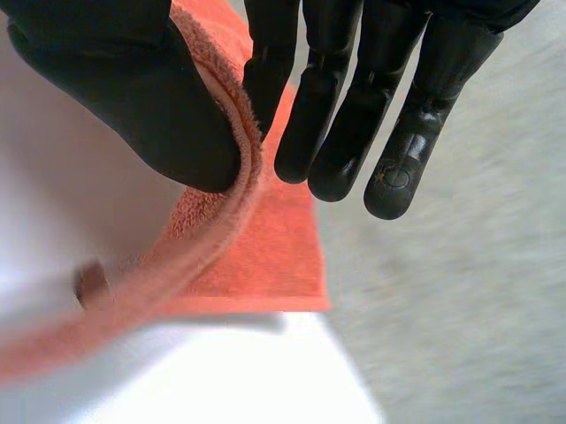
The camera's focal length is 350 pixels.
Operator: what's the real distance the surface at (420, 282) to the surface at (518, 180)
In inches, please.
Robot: Roughly 8.4 in
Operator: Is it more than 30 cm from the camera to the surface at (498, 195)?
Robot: Yep
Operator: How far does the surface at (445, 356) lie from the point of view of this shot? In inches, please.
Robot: Roughly 22.0 in
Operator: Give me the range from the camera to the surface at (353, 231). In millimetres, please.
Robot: Roughly 595 mm
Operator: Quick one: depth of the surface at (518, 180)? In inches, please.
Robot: Roughly 20.3 in
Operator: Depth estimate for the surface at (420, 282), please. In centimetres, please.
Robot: Roughly 56.5 cm
